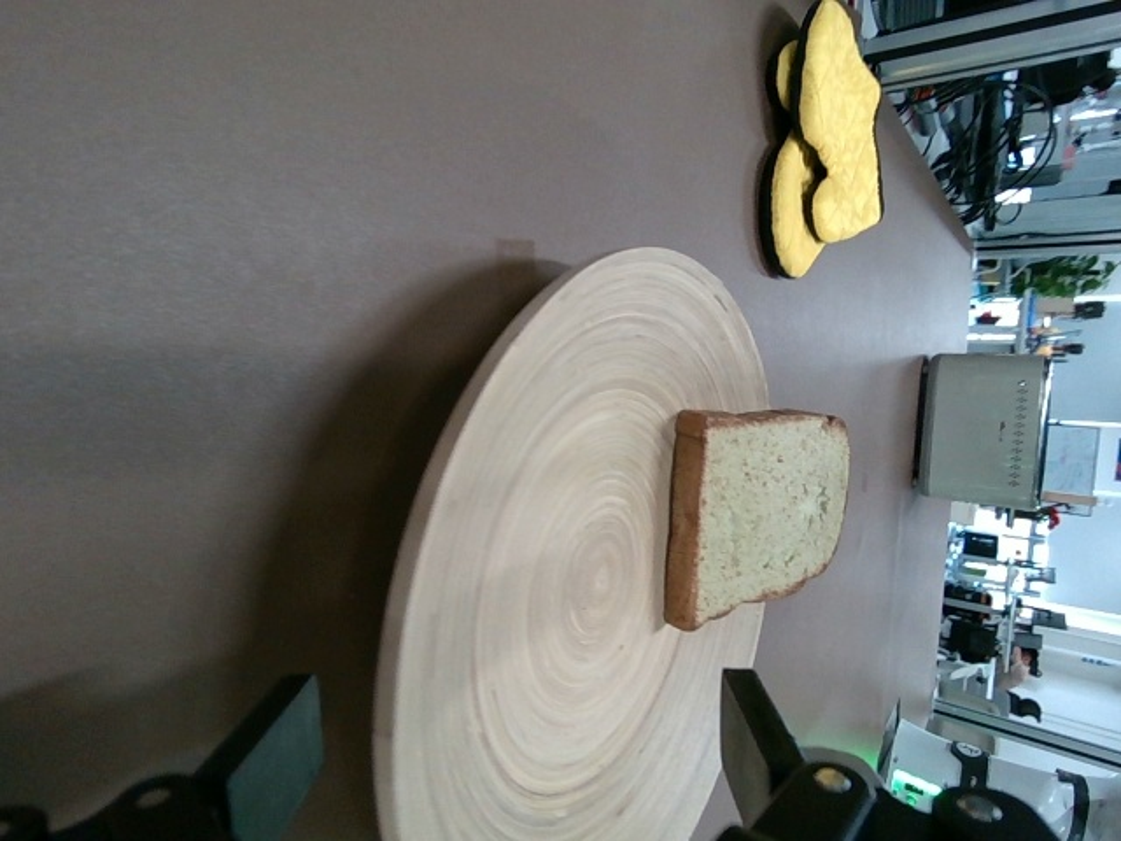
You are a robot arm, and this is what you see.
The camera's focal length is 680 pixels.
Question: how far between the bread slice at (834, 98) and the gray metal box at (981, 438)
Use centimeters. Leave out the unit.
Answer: 80.3

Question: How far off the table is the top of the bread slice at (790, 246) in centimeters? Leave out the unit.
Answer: 1.9

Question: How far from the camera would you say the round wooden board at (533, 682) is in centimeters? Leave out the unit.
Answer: 28.1

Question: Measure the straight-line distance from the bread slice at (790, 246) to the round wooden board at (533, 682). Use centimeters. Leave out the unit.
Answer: 36.0

